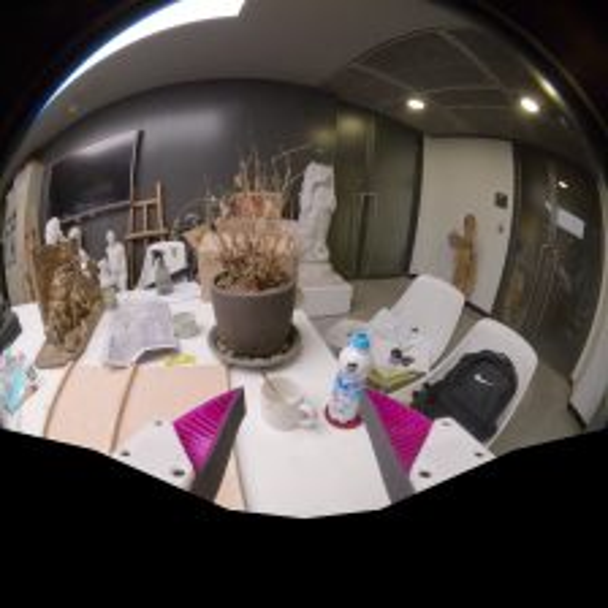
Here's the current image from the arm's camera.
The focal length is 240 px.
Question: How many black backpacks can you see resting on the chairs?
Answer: Just one

Question: distance from camera to the surface at 370,221?
Answer: 329 cm

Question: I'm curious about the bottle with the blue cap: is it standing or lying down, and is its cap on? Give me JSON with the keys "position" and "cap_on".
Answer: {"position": "upright", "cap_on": true}

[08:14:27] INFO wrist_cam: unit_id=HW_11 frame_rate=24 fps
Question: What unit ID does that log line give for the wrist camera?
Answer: The log line gives the unit ID as HW_11.

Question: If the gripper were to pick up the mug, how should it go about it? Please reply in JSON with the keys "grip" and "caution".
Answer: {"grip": "close gently around the body or the handle and lift straight up", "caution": "keep it level, since something is sticking out of it and it may hold liquid"}

Question: Depth-wise, the surface at 196,207 or the worktop at pixel 313,468: which comes first?
Answer: the worktop at pixel 313,468

